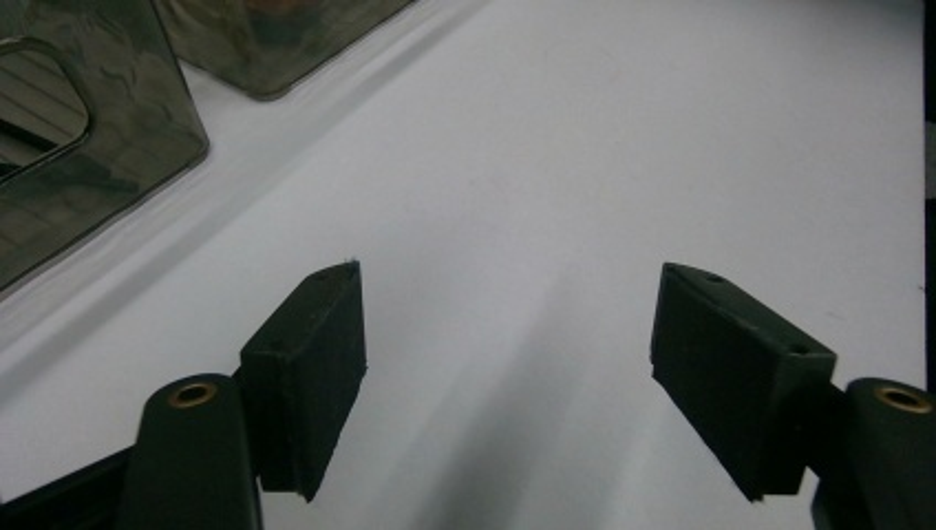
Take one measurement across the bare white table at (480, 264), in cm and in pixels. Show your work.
True span ≈ 31.8 cm
Edges: (60, 264), (921, 264)
Span in the image = 921 − 60 = 861 px
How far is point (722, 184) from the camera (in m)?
0.209
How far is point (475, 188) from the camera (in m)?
0.193
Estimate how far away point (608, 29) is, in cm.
27.5
